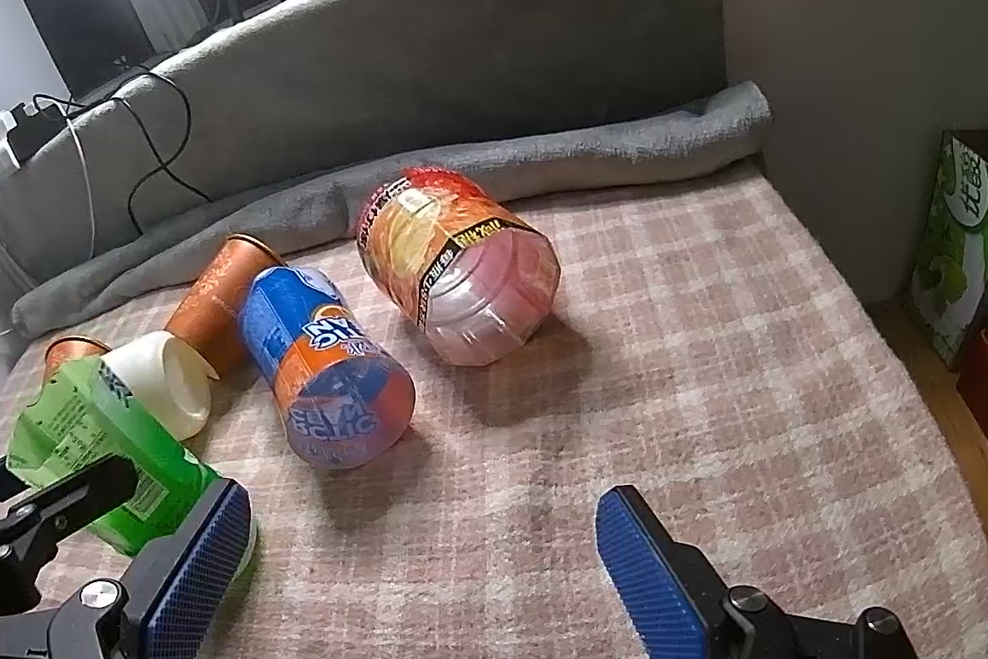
the red-orange cup at [459, 264] grasp width: 74 mm
length of the red-orange cup at [459, 264]: 115 mm
camera-to-blue-orange cup at [331, 375] distance: 226 mm
